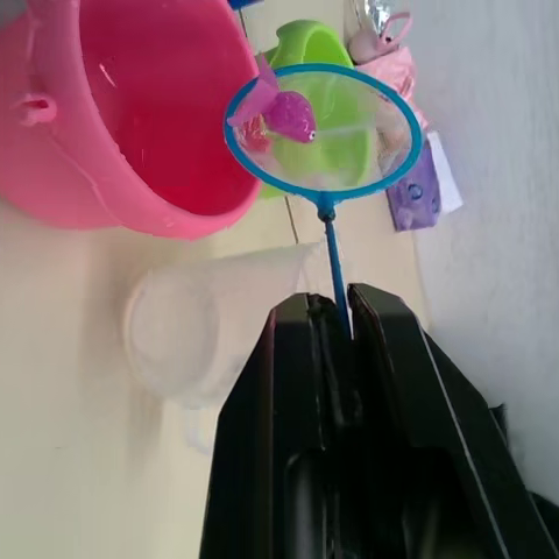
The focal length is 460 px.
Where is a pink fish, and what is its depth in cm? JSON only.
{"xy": [287, 113], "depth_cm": 18.3}
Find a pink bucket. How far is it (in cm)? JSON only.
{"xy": [93, 104], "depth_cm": 14.3}
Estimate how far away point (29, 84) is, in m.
0.151
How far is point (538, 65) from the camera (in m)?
0.661
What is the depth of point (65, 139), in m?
0.152
